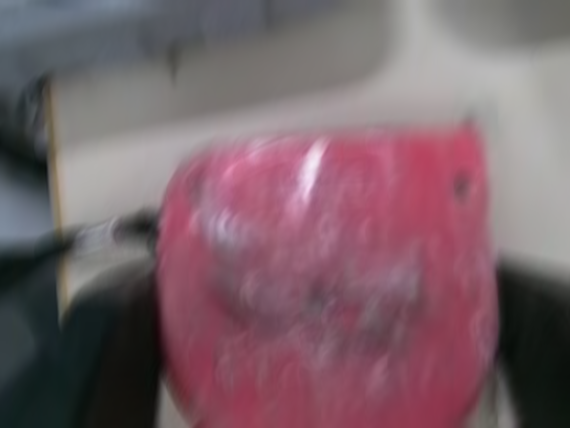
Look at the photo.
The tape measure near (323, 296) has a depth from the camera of 8 cm.
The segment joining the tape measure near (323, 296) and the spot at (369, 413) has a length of 2 cm.
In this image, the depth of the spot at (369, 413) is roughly 8 cm.
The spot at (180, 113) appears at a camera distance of 11 cm.
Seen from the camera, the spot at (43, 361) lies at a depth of 7 cm.
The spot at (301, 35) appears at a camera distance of 12 cm.
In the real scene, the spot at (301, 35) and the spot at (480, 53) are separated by 4 cm, point to point.
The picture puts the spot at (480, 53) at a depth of 11 cm.
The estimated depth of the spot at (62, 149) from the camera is 11 cm.
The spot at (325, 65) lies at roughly 11 cm from the camera.
